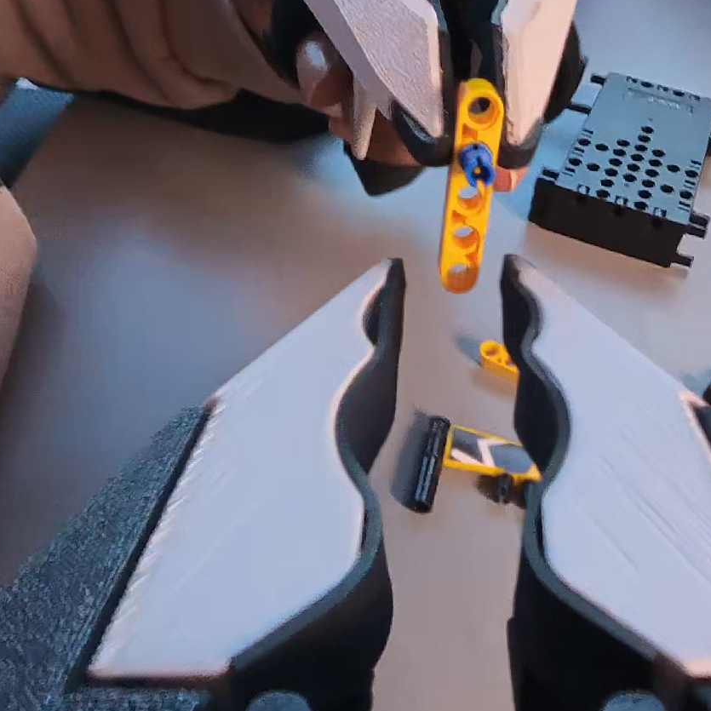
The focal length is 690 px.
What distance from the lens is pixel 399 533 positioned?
0.207 m

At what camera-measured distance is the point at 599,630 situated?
0.212 ft

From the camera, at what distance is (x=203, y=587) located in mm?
74

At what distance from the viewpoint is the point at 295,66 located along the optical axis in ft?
0.614

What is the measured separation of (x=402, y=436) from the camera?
0.748 feet

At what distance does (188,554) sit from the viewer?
0.255 feet

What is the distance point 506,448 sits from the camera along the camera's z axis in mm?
219
